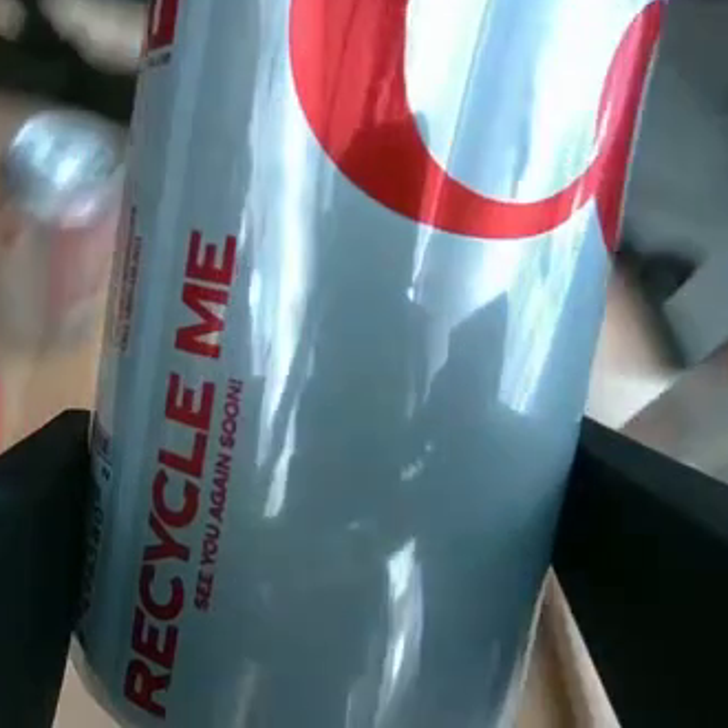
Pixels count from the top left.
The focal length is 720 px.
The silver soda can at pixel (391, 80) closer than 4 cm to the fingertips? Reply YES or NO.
NO

